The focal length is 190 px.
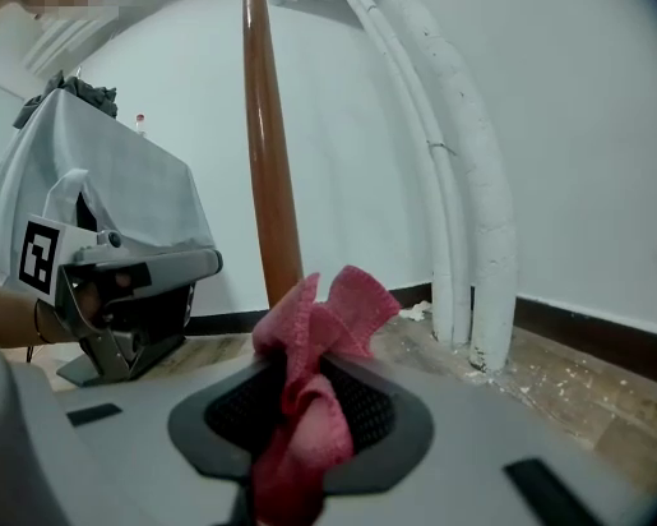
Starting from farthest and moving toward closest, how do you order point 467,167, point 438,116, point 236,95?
point 236,95 > point 438,116 > point 467,167

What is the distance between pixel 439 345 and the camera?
0.49 meters

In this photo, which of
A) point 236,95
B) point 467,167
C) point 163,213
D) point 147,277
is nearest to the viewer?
point 147,277

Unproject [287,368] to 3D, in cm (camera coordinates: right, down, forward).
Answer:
(-2.0, 5.4, 9.0)

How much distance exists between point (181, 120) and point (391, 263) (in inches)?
45.94

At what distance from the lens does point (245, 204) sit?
0.70m

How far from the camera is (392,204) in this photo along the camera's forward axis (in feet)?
2.55

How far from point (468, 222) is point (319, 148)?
61.1 centimetres

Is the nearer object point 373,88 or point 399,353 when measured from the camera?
point 399,353

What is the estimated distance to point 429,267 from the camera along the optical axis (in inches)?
32.30

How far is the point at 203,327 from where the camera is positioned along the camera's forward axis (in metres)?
0.72

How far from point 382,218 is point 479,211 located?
1.552 ft

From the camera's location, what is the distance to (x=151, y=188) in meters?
0.42

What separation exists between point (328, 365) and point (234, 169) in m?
0.82

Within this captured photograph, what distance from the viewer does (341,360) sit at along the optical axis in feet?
0.30

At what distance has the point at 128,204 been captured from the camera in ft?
1.08

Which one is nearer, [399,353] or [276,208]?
[276,208]

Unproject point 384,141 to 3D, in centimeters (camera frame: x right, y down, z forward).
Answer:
(25.7, -52.9, 75.3)

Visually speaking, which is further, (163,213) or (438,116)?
(163,213)

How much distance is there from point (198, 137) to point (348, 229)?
784 mm

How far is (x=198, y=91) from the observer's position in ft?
1.99

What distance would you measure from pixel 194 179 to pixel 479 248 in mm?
975

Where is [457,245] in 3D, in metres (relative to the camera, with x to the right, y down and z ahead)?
(0.323, -0.041, 0.444)
